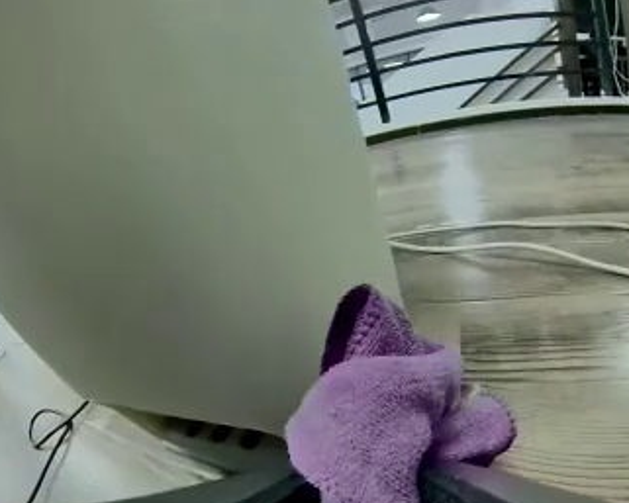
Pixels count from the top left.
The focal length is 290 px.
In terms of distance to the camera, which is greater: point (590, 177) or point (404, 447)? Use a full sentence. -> Between point (590, 177) and point (404, 447), the one lying at greater depth is point (590, 177).
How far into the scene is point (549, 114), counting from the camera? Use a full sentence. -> Point (549, 114) has a depth from the camera of 131.4 centimeters.
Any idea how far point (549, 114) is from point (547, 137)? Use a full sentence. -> From point (549, 114) to point (547, 137) it is 83.2 centimeters.
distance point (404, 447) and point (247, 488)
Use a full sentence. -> The Euclidean distance from point (404, 447) to point (247, 488) measures 4.5 centimeters.
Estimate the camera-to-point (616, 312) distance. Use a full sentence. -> In camera coordinates, point (616, 312) has a depth of 15.2 centimeters.
